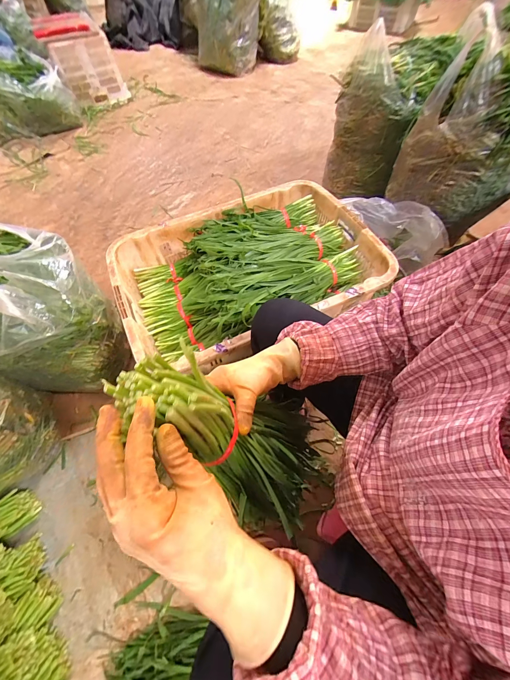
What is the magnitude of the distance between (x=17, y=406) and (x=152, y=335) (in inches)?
15.07

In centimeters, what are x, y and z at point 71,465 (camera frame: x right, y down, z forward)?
(-53.7, 36.7, 79.0)

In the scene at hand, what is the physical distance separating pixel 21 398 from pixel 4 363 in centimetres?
10.9

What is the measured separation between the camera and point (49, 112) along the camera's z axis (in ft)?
5.241

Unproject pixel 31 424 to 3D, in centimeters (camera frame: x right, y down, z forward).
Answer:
(-60.2, 22.8, 72.6)

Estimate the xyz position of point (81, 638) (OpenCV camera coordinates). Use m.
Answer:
(-0.390, 0.670, 0.606)

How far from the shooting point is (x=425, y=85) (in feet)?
2.973

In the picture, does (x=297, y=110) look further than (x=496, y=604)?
Yes

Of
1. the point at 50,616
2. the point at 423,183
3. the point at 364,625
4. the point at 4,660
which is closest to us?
the point at 364,625

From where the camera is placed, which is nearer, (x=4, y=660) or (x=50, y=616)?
(x=4, y=660)

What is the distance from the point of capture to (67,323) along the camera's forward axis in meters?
0.667

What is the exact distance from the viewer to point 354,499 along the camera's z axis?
34.3 cm

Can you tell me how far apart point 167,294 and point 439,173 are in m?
0.926

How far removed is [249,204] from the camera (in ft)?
2.729

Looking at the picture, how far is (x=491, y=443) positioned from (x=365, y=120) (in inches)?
47.96

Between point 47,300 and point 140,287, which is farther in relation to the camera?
point 140,287

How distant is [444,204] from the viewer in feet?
2.953

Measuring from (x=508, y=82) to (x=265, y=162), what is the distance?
3.498 ft

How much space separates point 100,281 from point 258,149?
118.7cm

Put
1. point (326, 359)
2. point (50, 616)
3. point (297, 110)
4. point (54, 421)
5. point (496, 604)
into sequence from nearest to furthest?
point (496, 604), point (326, 359), point (50, 616), point (54, 421), point (297, 110)

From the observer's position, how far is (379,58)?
3.039ft

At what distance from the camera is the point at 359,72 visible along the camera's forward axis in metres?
0.936

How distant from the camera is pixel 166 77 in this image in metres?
2.087
